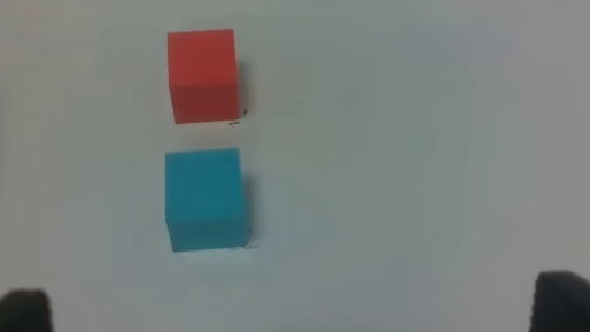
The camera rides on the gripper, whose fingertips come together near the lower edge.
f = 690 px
distance from fingertips to the red block @ (203, 68), in inches? Round it. Leave out the unit. 12
In gripper-forward terms, how far away is the blue block @ (206, 200) from the tips, in inches? Round it. Leave out the unit. 9
Which way should I jog the tool to line it up with the blue block @ (206, 200), left or right? left
